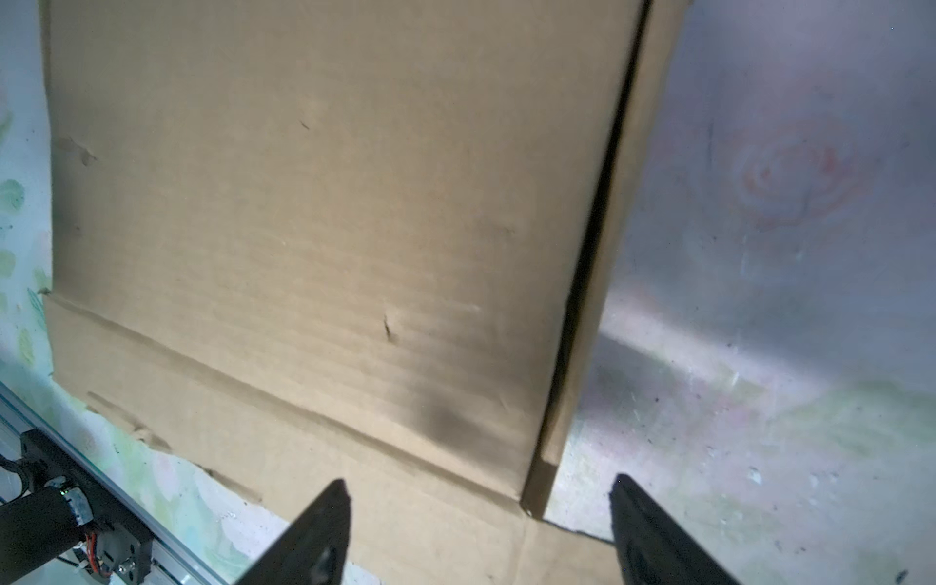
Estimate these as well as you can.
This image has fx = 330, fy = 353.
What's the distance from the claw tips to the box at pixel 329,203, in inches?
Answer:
4.0 inches
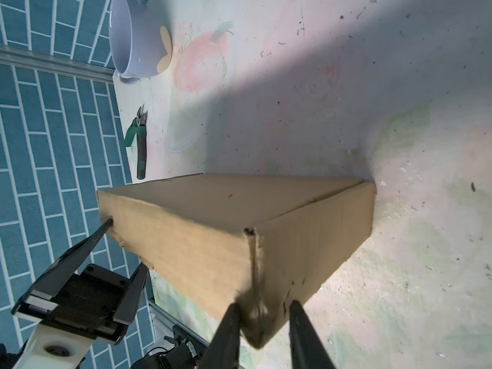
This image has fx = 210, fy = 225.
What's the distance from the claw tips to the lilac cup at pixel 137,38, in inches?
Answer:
16.7 inches
